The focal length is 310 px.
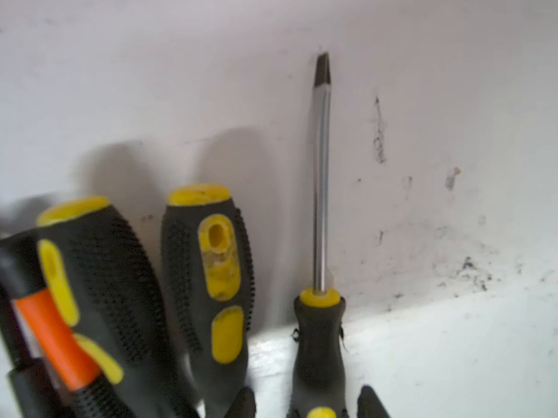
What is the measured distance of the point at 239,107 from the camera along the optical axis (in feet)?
0.336

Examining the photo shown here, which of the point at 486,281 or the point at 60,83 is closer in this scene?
the point at 60,83

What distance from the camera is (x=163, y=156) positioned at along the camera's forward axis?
0.337 ft

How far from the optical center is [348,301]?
116 millimetres

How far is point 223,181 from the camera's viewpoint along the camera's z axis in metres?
0.106

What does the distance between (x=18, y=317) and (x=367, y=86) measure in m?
0.132

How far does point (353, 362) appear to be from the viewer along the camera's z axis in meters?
0.120

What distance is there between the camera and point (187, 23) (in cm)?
9.8

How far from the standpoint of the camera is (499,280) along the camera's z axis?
0.393ft

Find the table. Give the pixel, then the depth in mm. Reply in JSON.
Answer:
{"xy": [481, 97], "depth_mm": 109}

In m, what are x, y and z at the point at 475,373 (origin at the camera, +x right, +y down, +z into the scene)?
(0.086, 0.067, 0.125)

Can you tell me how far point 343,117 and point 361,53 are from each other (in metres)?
0.020

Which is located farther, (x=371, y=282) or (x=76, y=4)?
(x=371, y=282)

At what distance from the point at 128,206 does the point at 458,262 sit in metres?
0.122

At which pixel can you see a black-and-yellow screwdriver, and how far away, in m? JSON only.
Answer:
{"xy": [318, 359], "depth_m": 0.092}

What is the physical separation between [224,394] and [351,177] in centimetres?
8.0

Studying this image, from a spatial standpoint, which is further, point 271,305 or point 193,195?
point 271,305

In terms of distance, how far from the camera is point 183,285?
0.087 m

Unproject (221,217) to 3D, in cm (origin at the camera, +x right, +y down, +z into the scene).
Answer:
(-1.5, 0.2, 8.6)
